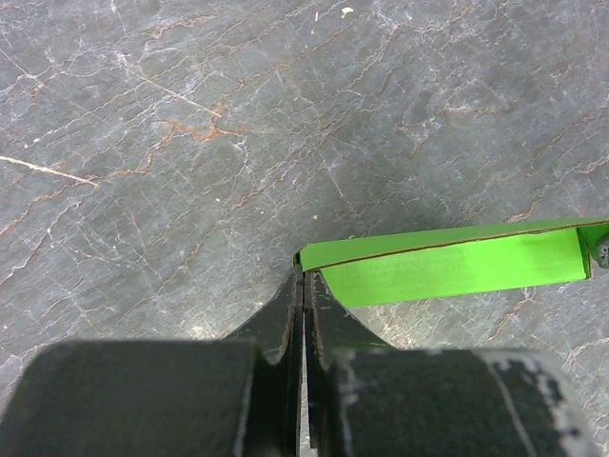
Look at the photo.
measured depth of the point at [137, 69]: 9.8 in
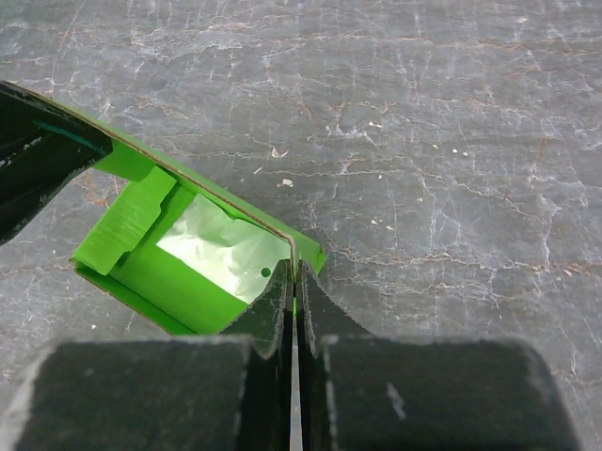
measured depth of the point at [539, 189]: 9.4 in
